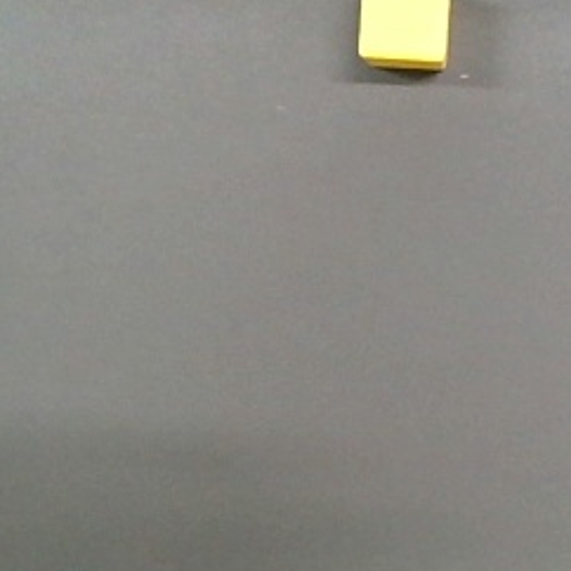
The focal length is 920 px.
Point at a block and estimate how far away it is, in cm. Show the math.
Position in the image: (409, 17)
Opposite edges: (360, 18), (449, 23)
Span in the image = √((449 − 360)² + (23 − 18)²) = 89 px
Physical span ≈ 5.2 cm
Distance from the camera = focal length × physical span ÷ span in the image = 920 × 5.2 ÷ 89 = 53.8 cm
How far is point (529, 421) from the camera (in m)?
0.606
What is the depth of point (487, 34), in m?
0.575
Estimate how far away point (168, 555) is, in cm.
63.3
